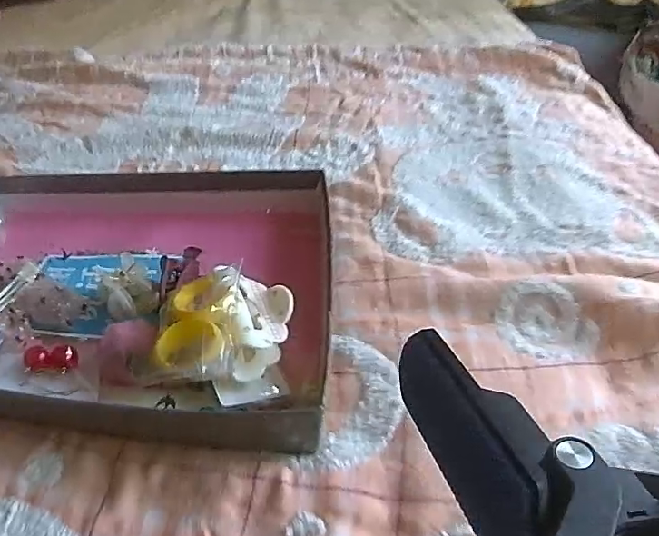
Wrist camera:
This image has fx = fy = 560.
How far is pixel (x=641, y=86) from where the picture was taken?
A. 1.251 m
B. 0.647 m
A.
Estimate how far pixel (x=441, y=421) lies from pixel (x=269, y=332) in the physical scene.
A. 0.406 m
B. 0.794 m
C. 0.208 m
C.
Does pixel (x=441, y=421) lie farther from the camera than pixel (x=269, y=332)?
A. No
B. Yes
A.
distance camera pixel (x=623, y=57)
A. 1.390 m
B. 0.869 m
A.
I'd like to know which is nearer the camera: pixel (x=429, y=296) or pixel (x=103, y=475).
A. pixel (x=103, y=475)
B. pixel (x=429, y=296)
A.
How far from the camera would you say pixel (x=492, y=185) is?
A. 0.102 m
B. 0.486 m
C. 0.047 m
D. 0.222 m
B.
